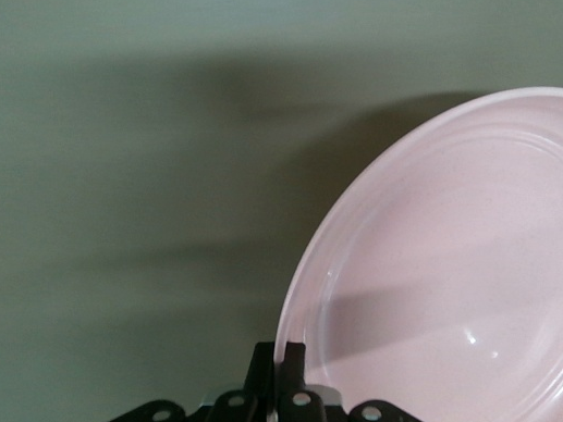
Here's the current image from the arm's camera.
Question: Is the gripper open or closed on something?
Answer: Closed on a rim

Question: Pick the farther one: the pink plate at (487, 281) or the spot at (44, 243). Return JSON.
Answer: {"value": "spot at (44, 243)"}

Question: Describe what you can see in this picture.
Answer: Black gripper fingers at the bottom pinch the edge of a round, shiny pale pink plate, which runs off the right side of the view. Behind it is a plain grey-green surface with soft, dark shadows across it.

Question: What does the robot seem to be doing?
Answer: Holding a plate by its edge

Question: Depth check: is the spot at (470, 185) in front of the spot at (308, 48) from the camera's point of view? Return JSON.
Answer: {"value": true}

